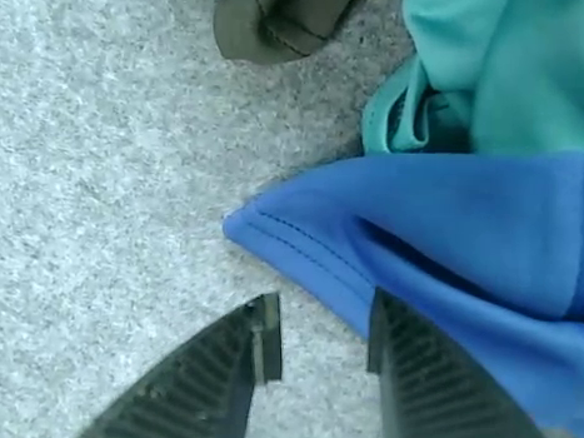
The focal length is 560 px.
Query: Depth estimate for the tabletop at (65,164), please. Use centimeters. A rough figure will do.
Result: Approximately 19 centimeters.
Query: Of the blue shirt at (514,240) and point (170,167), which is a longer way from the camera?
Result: Farther: point (170,167)
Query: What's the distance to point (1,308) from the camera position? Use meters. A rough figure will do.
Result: 0.21 meters or so.
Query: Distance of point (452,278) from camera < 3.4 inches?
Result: Nope
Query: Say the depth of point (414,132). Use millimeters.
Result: Close to 143 millimeters.
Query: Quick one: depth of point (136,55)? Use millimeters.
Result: 179 millimeters, roughly.
